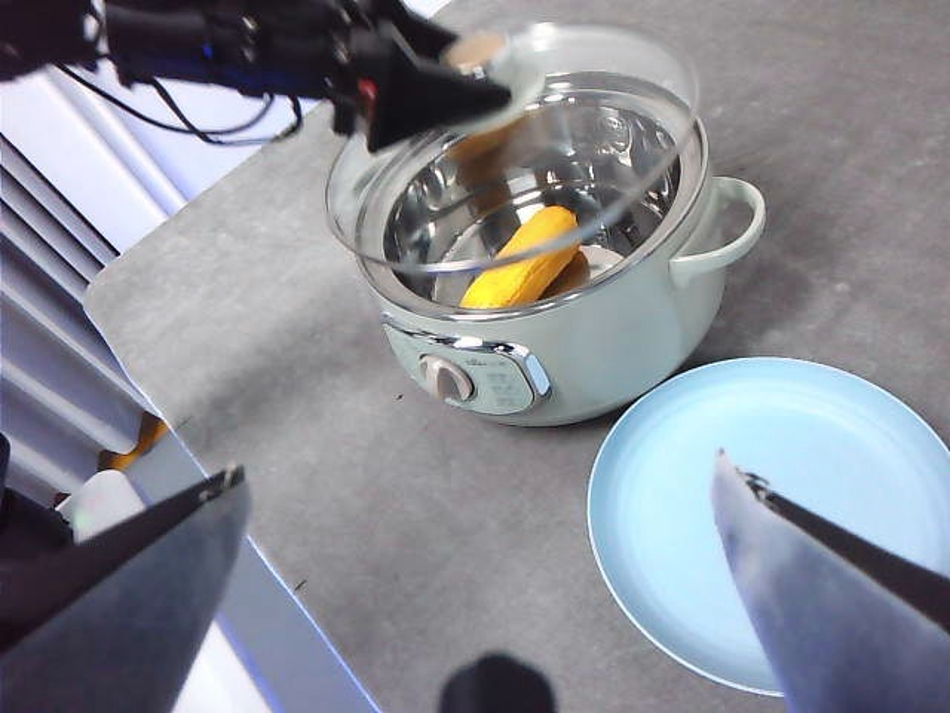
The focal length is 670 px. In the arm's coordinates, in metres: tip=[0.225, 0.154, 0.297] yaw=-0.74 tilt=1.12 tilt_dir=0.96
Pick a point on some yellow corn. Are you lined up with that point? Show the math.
Yellow corn: pixel (521, 268)
Where the gripper would land, going straight down: below the picture
Gap right in the picture ≈ -0.023 m
Gap up in the picture ≈ 0.281 m
Picture right, in the arm's axes = (cos(yaw), sin(yaw)) = (cos(-0.74), sin(-0.74)) = (0.738, -0.674)
Picture up, in the arm's axes = (-sin(yaw), cos(yaw)) = (0.674, 0.738)
Move = gap right × picture right + gap up × picture up = -0.023 × (0.738, -0.674) + 0.281 × (0.674, 0.738) = (0.172, 0.223) m
New position = tip + move = (0.225, 0.154) + (0.172, 0.223) = (0.397, 0.377) m
Length of the move = √(0.172² + 0.223²) = 0.282 m
Lined up (within 0.02 m)? 0.282 ≥ 0.02, so no
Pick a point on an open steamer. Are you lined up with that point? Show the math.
Open steamer: pixel (594, 334)
Where the gripper would land, going straight down: below the picture
Gap right in the picture ≈ 0.019 m
Gap up in the picture ≈ 0.195 m
Picture right, in the arm's axes = (cos(yaw), sin(yaw)) = (cos(-0.74), sin(-0.74)) = (0.738, -0.674)
Picture up, in the arm's axes = (-sin(yaw), cos(yaw)) = (0.674, 0.738)
Move = gap right × picture right + gap up × picture up = 0.019 × (0.738, -0.674) + 0.195 × (0.674, 0.738) = (0.145, 0.131) m
New position = tip + move = (0.225, 0.154) + (0.145, 0.131) = (0.370, 0.285) m
Length of the move = √(0.145² + 0.131²) = 0.195 m
Lined up (within 0.02 m)? 0.195 ≥ 0.02, so no
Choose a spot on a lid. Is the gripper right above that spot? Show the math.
Lid: pixel (594, 127)
Where the gripper would land, going straight down: below the picture
Gap right in the picture ≈ 0.041 m
Gap up in the picture ≈ 0.369 m
Picture right, in the arm's axes = (cos(yaw), sin(yaw)) = (cos(-0.74), sin(-0.74)) = (0.738, -0.674)
Picture up, in the arm's axes = (-sin(yaw), cos(yaw)) = (0.674, 0.738)
Move = gap right × picture right + gap up × picture up = 0.041 × (0.738, -0.674) + 0.369 × (0.674, 0.738) = (0.279, 0.245) m
New position = tip + move = (0.225, 0.154) + (0.279, 0.245) = (0.504, 0.399) m
Length of the move = √(0.279² + 0.245²) = 0.371 m
Lined up (within 0.02 m)? 0.371 ≥ 0.02, so no
